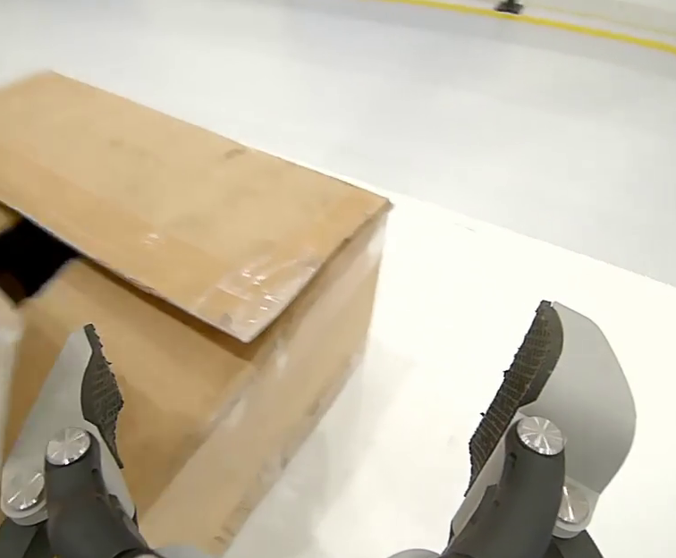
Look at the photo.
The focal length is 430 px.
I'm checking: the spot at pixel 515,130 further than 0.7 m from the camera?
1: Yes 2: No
1
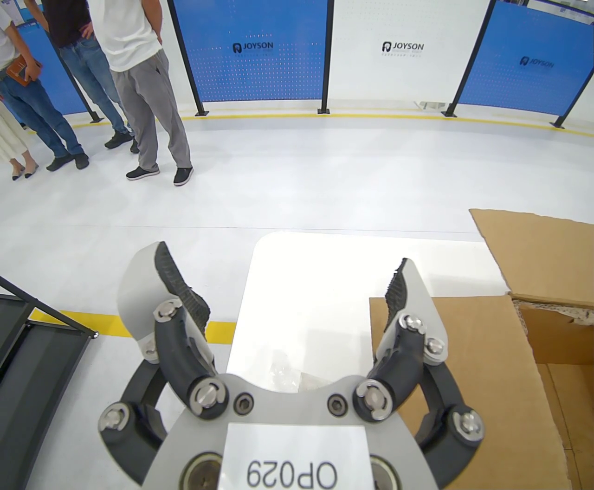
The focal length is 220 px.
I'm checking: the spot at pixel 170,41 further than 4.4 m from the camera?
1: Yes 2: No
2
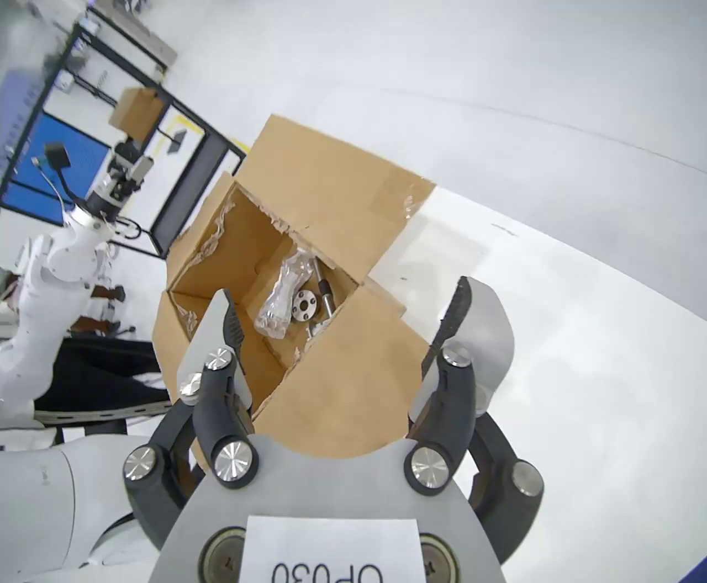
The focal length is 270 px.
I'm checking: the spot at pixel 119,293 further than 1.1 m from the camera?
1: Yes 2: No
1
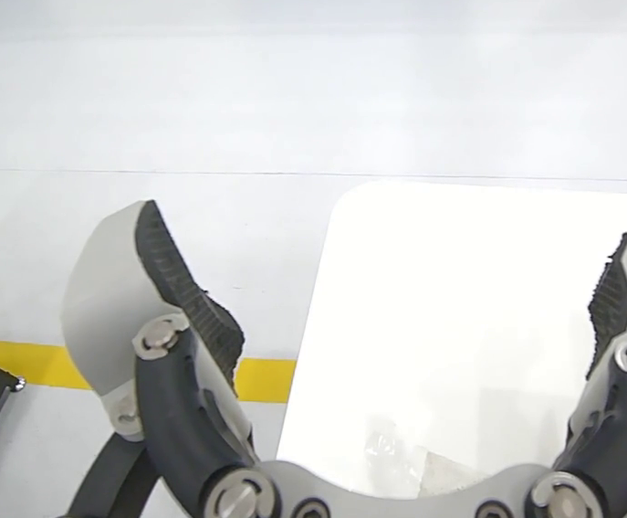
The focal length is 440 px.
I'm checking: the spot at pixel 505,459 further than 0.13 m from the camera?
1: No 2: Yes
2
